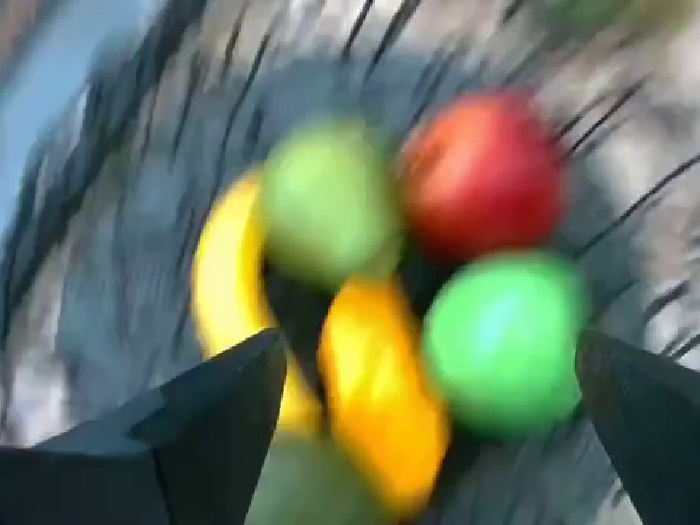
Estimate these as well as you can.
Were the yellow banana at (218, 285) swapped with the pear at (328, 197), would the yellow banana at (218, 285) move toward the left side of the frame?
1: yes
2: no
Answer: 2
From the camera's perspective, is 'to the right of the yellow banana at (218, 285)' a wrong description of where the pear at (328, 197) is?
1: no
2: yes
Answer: 1
